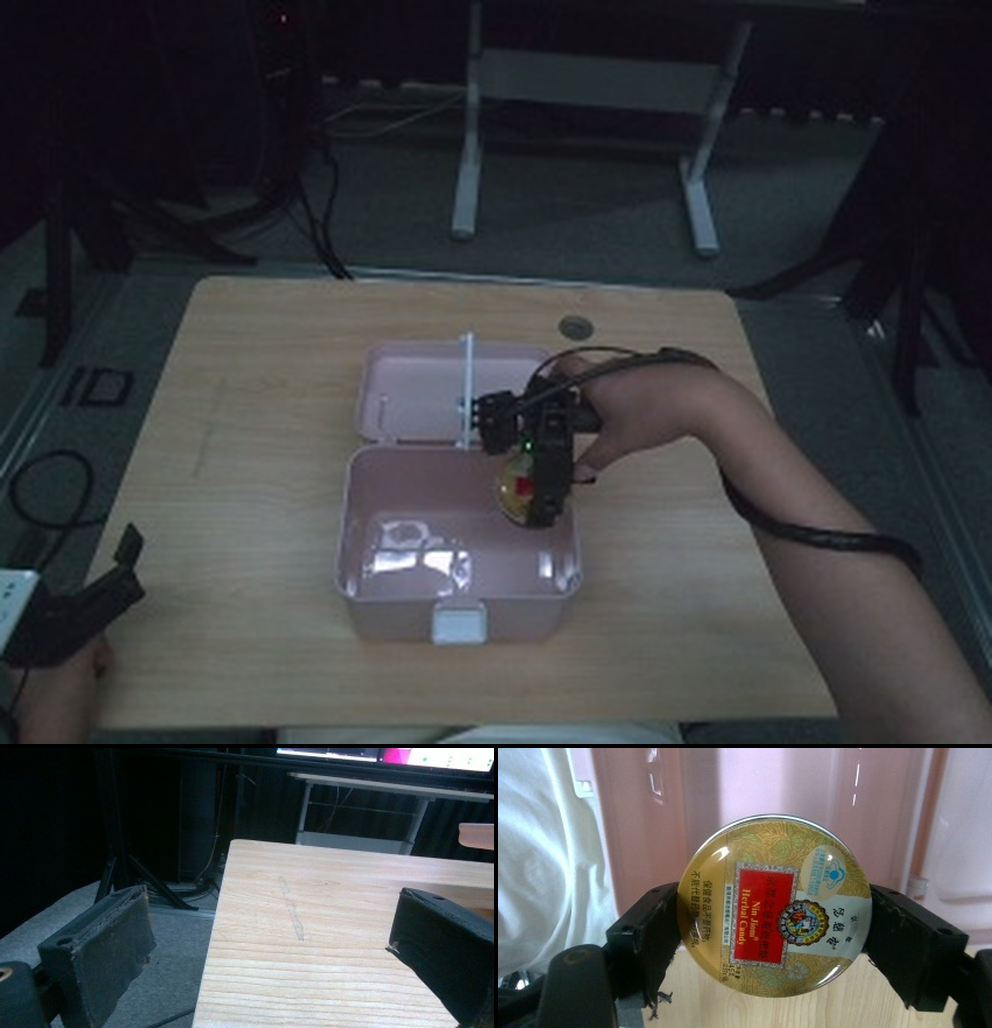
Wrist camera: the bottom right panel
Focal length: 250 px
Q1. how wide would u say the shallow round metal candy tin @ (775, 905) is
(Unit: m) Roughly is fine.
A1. 0.07 m

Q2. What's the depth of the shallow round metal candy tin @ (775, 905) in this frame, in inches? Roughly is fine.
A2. 3 in

